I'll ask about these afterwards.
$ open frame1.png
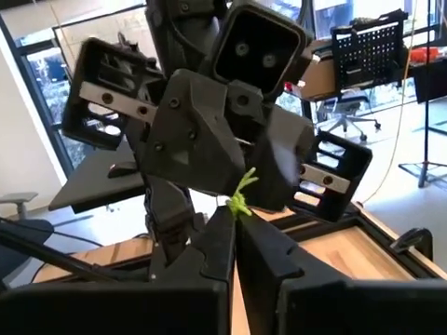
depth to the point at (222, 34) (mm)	185
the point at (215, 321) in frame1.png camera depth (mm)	36
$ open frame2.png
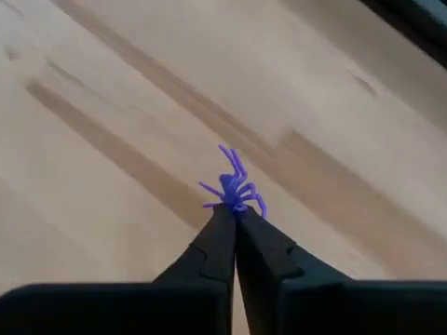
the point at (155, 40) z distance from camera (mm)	152
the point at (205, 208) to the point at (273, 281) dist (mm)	94
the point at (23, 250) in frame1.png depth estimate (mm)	531
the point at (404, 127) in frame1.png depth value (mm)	3207
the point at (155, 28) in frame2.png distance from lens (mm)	152
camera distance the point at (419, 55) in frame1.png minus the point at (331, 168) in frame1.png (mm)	1971
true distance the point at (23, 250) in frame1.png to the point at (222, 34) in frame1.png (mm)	554
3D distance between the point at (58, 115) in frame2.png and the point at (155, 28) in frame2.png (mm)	67
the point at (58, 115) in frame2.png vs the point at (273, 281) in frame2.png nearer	point at (273, 281) in frame2.png
